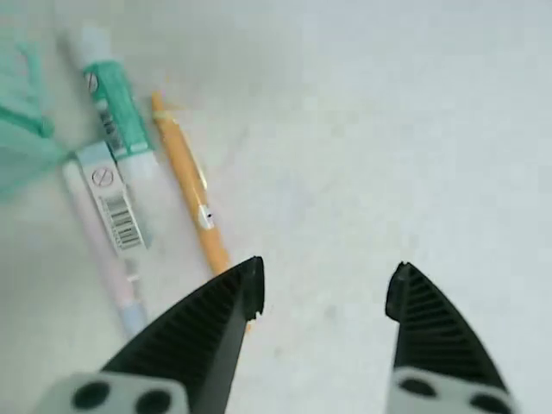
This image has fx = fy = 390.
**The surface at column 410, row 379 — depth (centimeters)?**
7.9

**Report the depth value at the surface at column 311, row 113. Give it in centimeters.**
23.1

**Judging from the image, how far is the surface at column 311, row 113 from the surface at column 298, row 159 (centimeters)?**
2.8

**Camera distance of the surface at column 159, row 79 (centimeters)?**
21.9

